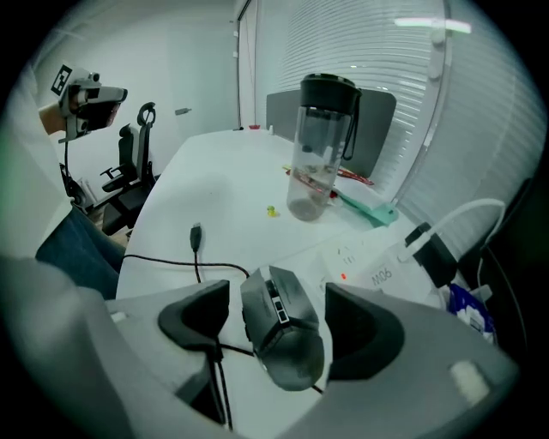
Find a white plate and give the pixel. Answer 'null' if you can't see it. null
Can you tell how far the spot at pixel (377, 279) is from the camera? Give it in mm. approximately 87 mm
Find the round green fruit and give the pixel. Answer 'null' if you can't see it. null
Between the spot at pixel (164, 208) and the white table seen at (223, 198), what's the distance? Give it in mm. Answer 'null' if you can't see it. approximately 138 mm
